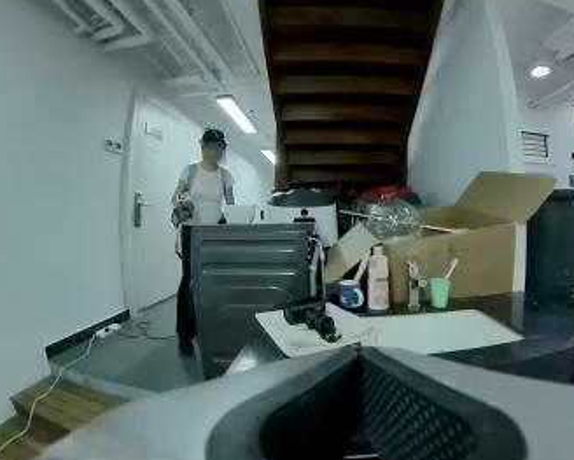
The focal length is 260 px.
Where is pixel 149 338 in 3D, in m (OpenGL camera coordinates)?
(-1.113, -0.853, -2.014)

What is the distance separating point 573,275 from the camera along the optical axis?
0.939m

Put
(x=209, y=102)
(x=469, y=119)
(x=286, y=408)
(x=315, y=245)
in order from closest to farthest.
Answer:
(x=286, y=408)
(x=315, y=245)
(x=469, y=119)
(x=209, y=102)

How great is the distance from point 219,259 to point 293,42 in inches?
66.28

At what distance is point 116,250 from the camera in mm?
2263

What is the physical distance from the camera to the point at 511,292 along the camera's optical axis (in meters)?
0.792

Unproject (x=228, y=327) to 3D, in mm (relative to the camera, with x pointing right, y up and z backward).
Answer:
(-261, -420, -1134)

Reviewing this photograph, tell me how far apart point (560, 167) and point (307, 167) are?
13.953ft

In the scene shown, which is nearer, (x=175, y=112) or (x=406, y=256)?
(x=406, y=256)

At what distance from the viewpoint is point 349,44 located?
1677mm

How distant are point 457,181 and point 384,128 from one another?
101.9cm

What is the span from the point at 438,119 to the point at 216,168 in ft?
5.674

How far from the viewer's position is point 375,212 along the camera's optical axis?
1.087 meters

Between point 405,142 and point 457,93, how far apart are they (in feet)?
2.765

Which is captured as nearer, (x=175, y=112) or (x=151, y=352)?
(x=151, y=352)

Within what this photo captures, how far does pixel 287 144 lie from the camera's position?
251.5cm

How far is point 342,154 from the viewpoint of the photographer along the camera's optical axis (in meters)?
2.546

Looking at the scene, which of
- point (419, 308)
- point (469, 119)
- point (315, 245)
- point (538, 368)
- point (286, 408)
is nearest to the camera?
point (286, 408)

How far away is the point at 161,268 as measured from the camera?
2.945 m

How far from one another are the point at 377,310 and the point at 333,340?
0.290 metres

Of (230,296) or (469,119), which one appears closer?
(230,296)

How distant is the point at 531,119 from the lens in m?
2.874

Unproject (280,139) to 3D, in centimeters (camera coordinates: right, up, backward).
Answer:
(-7.8, 86.4, -245.5)
